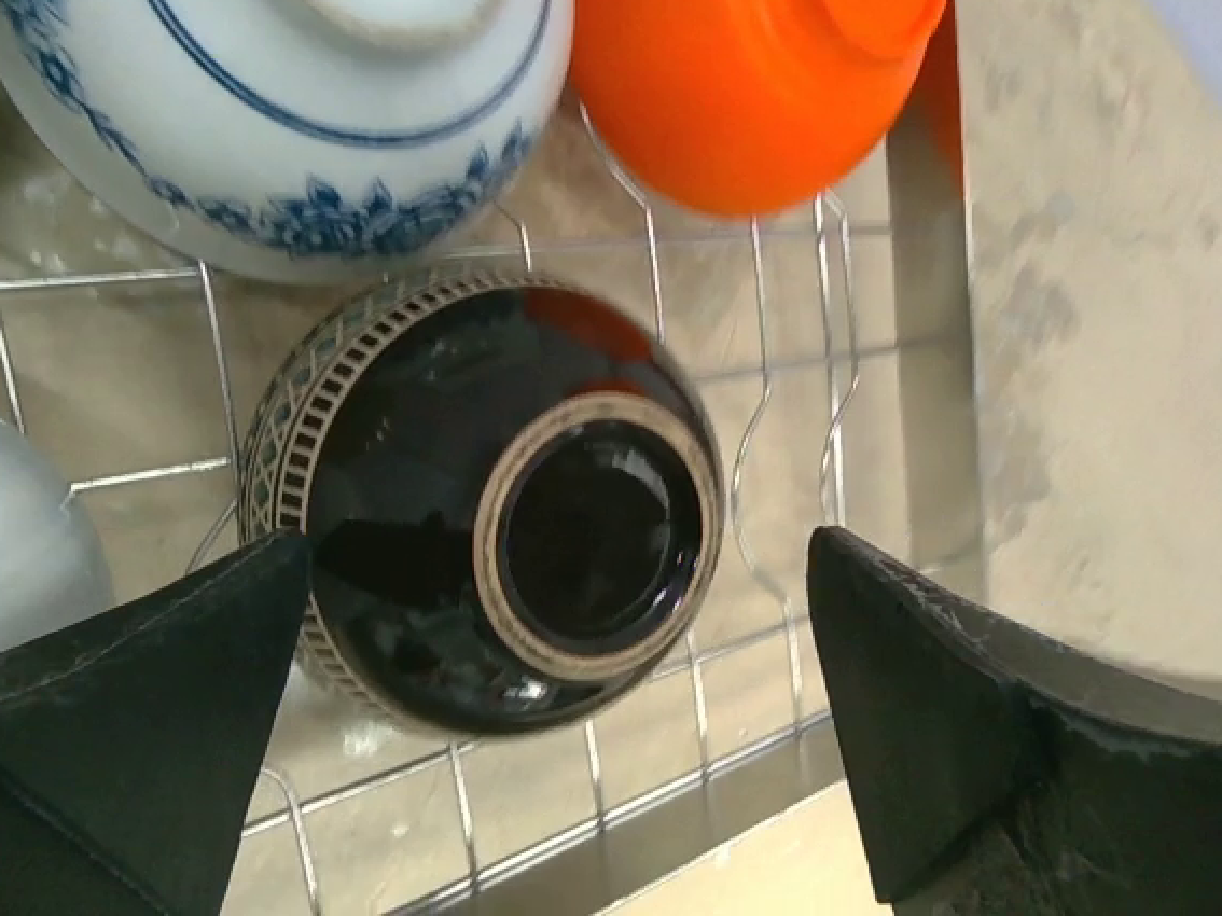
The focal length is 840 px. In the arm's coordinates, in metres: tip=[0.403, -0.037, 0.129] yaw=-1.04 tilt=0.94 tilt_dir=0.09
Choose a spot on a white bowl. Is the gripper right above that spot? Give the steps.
White bowl: at (294, 74)
Spot straight below the gripper: (376, 488)
Error right in the picture ≈ -0.042 m
Error up in the picture ≈ 0.080 m
Picture right, in the arm's axes = (cos(yaw), sin(yaw)) = (cos(-1.04), sin(-1.04)) = (0.506, -0.862)
Picture up, in the arm's axes = (-sin(yaw), cos(yaw)) = (0.862, 0.506)
Move = error right × picture right + error up × picture up = -0.042 × (0.506, -0.862) + 0.080 × (0.862, 0.506) = (0.048, 0.077) m
New position = tip + move = (0.403, -0.037) + (0.048, 0.077) = (0.451, 0.040) m
Length of the move = √(0.048² + 0.077²) = 0.091 m
Lined up (within 0.02 m)? 0.091 ≥ 0.02, so no
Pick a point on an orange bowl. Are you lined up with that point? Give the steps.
Orange bowl: at (757, 20)
Spot straight below the gripper: (376, 488)
Error right in the picture ≈ 0.057 m
Error up in the picture ≈ 0.111 m
Picture right, in the arm's axes = (cos(yaw), sin(yaw)) = (cos(-1.04), sin(-1.04)) = (0.506, -0.862)
Picture up, in the arm's axes = (-sin(yaw), cos(yaw)) = (0.862, 0.506)
Move = error right × picture right + error up × picture up = 0.057 × (0.506, -0.862) + 0.111 × (0.862, 0.506) = (0.125, 0.007) m
New position = tip + move = (0.403, -0.037) + (0.125, 0.007) = (0.528, -0.030) m
Length of the move = √(0.125² + 0.007²) = 0.125 m
Lined up (within 0.02 m)? 0.125 ≥ 0.02, so no
